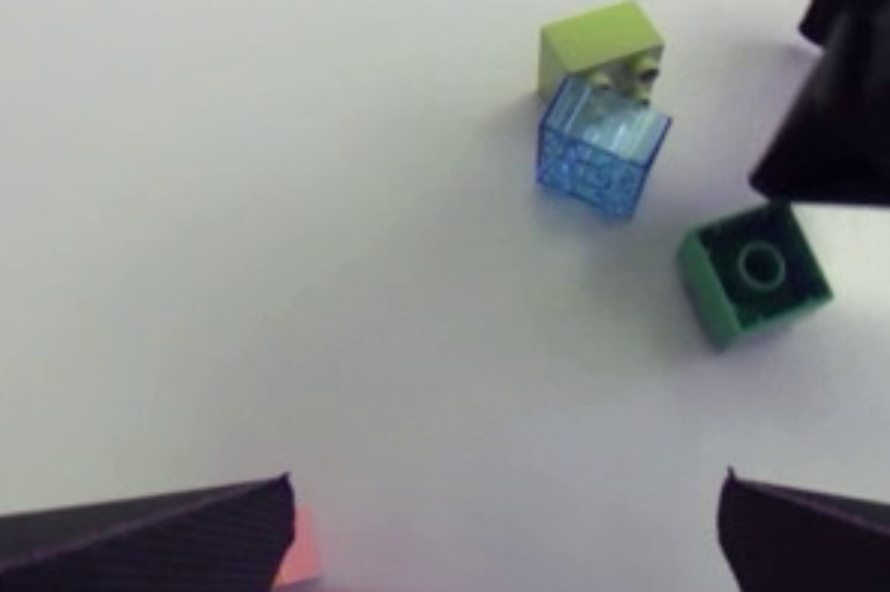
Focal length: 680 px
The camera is 18.2 cm above the table.
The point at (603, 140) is 3.1 cm above the table.
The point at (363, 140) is 0.0 cm above the table.
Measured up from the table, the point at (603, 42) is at 3.2 cm.
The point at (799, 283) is 1.6 cm above the table.
